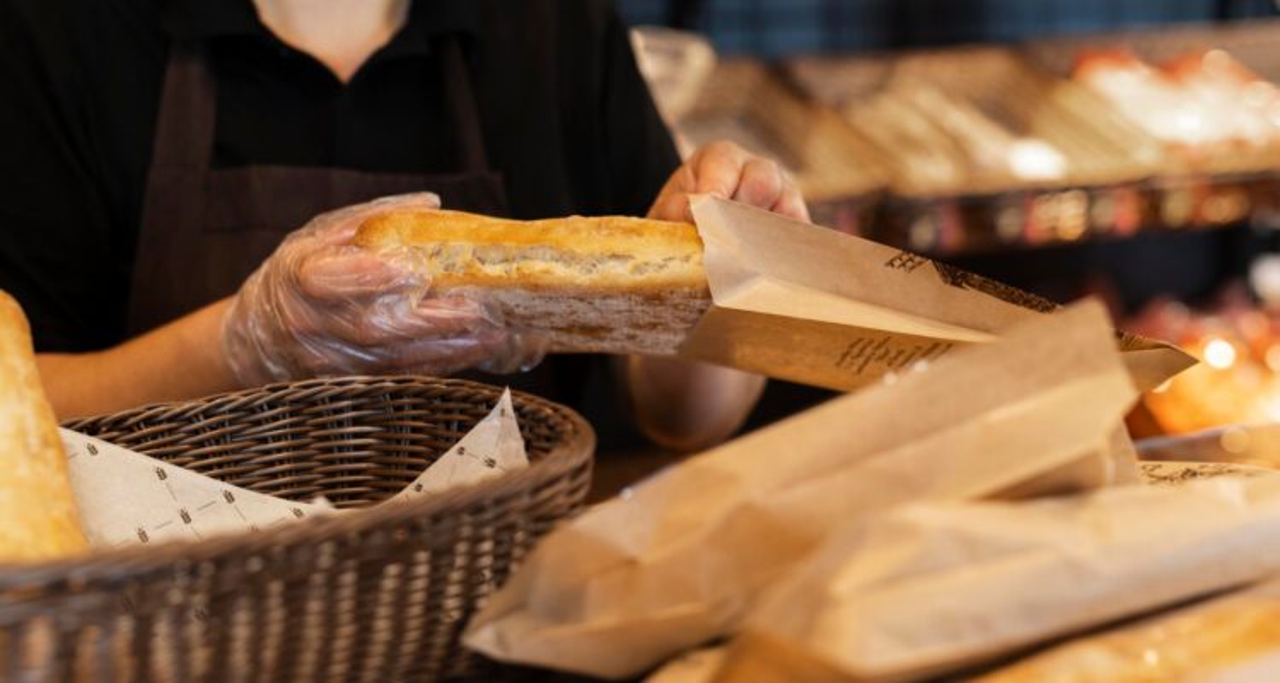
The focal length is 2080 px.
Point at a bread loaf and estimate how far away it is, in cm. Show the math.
Position in the image: (564, 272)
Endpoints: (359, 234), (710, 299)
Size in the image = sqrt((710 - 359)^2 + (299 - 234)^2) = 357 px
Real size: about 19.5 cm
Distance from the camera = focal length * real size / size in the image = 2080 * 19.5 / 357 = 113.6 cm
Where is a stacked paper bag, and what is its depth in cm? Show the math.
Position in the image: (816, 494)
Endpoints: (468, 642), (1123, 366)
Size in the image = sqrt((1123 - 468)^2 + (642 - 366)^2) = 711 px
Real size: about 30.1 cm
Distance from the camera = focal length * real size / size in the image = 2080 * 30.1 / 711 = 88.1 cm
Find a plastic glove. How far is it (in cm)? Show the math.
Position in the image: (359, 313)
Endpoints: (236, 299), (543, 344)
Size in the image = sqrt((543 - 236)^2 + (344 - 299)^2) = 310 px
Real size: about 17.7 cm
Distance from the camera = focal length * real size / size in the image = 2080 * 17.7 / 310 = 118.8 cm
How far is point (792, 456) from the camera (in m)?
0.883
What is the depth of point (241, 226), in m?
1.481
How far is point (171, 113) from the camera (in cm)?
148.1
